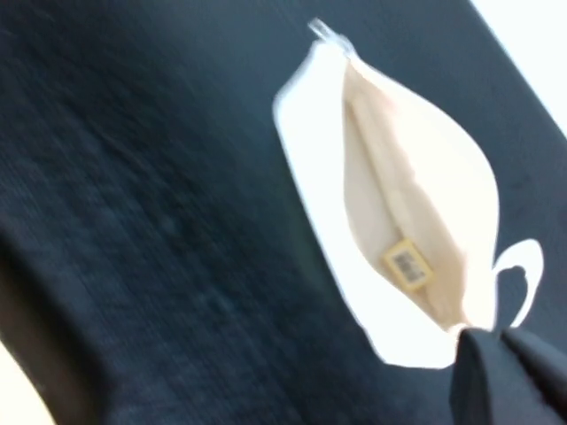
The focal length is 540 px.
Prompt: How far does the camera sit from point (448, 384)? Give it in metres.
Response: 0.393 metres from the camera.

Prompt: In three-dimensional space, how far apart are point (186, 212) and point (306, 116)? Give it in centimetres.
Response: approx 11.0 centimetres

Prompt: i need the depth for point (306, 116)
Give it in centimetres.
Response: The depth is 38.6 centimetres.

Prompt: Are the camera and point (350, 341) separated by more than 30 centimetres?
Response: Yes

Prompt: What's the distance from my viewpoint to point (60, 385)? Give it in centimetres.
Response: Close to 35.8 centimetres.

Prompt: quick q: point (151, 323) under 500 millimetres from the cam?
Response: Yes

